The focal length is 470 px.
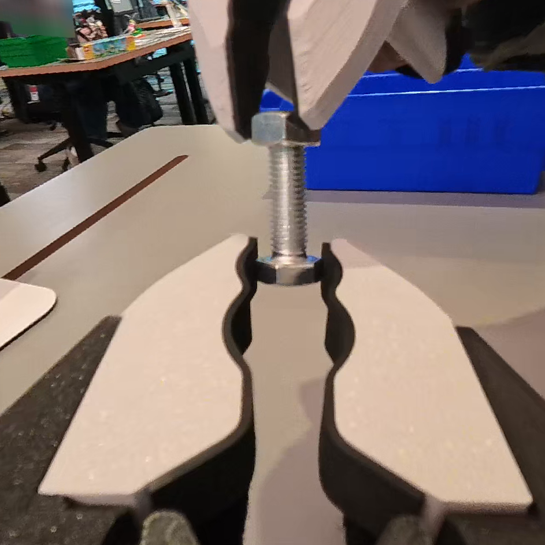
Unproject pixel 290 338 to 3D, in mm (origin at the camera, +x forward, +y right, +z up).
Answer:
(314, 13, -46)

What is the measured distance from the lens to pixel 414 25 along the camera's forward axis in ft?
0.40

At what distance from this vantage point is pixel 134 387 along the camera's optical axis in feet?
0.26

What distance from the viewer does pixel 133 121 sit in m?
3.02

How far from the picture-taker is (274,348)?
0.31 m

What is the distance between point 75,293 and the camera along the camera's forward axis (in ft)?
1.34

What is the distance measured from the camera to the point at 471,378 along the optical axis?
8.1cm

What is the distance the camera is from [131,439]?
7.1 cm

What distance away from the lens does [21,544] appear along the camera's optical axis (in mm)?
58

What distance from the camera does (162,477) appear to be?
0.214ft
